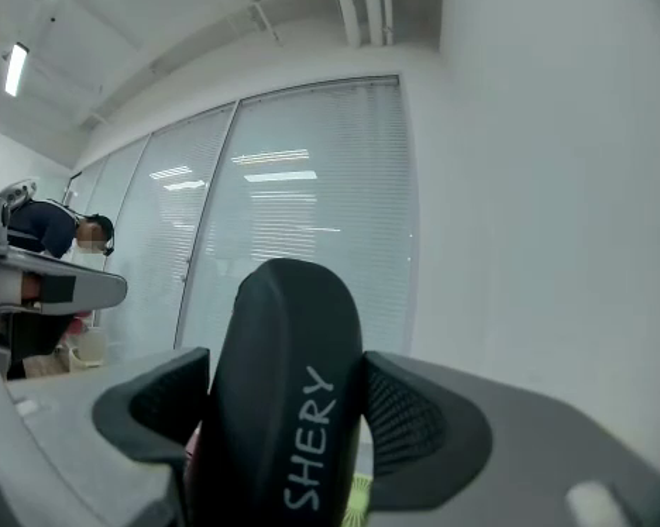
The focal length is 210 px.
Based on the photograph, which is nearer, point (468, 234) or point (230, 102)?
point (468, 234)

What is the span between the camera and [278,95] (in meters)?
1.117

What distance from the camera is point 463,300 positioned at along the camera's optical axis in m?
0.724

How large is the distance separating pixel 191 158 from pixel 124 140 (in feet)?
4.535

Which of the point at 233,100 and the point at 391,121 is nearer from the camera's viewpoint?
the point at 391,121

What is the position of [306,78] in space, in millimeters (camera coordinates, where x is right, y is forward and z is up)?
(-98, 1081, 1185)

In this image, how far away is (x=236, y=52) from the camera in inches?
52.26

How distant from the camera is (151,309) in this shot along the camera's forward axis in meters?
0.969

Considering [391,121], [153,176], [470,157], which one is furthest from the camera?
[153,176]

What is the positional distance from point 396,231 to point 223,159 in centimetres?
106.3

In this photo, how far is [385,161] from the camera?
0.896m

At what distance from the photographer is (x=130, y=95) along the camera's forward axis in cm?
153.9

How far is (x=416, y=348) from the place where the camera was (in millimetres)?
730

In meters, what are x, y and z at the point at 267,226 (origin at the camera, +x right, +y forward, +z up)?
(-0.288, 0.942, 0.173)

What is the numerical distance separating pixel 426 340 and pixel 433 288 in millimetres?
183

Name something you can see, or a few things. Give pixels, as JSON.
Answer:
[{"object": "black glasses case", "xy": [277, 429]}]

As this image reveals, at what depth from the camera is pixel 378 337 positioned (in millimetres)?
769

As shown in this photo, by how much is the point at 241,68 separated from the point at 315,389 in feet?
7.011
